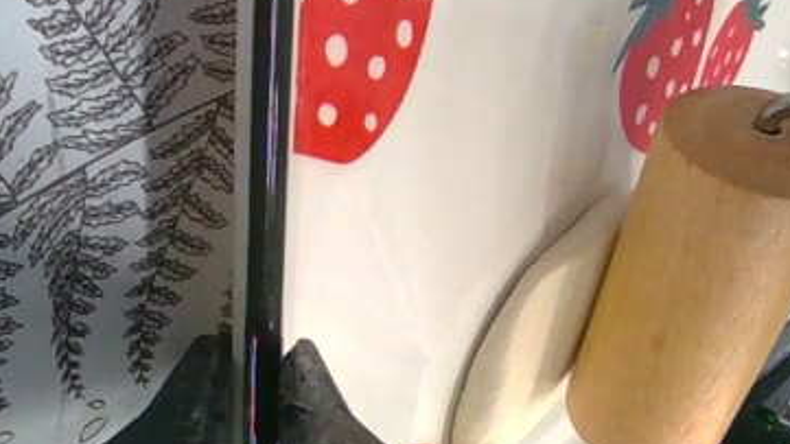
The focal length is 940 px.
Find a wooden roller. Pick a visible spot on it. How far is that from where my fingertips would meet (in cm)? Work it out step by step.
Where the fingertips would meet: at (251, 358), depth ≈ 14.9 cm
Wooden roller: at (740, 206), depth ≈ 18.8 cm
Ahead = object depth - fingertip depth = 18.8 - 14.9 = 3.9 cm
Right of the fingertips ≈ 9.8 cm
Down from the fingertips ≈ -2.5 cm
Total distance = √(ahead² + right² + down²) = √(3.9² + 9.8² + (-2.5)²) = 10.8 cm
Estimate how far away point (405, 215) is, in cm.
17.5
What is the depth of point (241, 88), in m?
0.13
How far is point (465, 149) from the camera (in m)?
0.18
